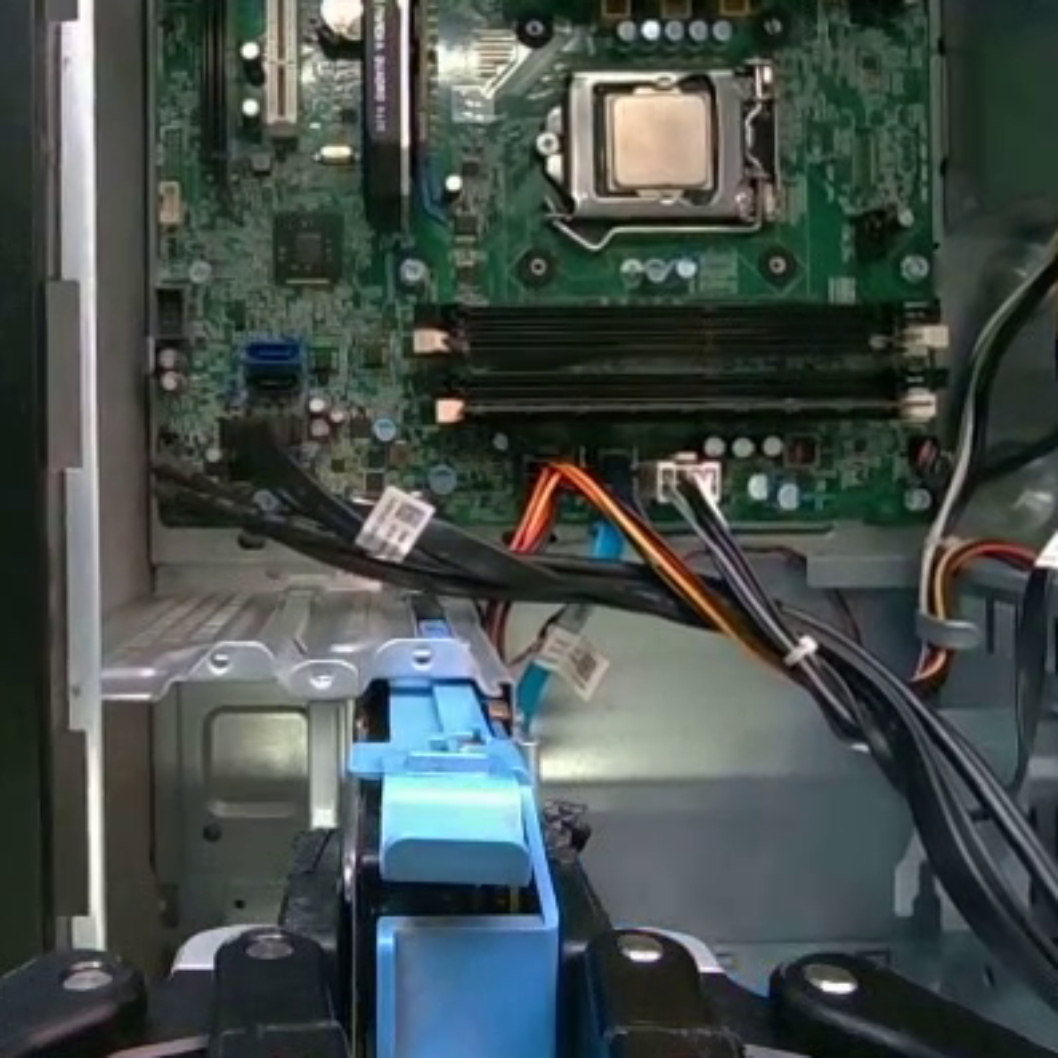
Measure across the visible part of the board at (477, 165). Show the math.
Real size ≈ 24.3 cm
Endpoints: (156, 165), (933, 165)
Apparent size = 933 - 156 = 777 px
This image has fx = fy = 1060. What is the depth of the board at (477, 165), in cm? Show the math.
Depth = focal length · real size / apparent size = 1060 · 24.3 / 777 = 33.2 cm
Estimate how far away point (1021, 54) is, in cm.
29.8
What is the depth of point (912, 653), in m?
0.335
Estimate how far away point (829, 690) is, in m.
0.269
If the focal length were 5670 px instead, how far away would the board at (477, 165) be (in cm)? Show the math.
Depth = focal length · real size / apparent size = 5670 · 24.3 / 777 = 177.3 cm
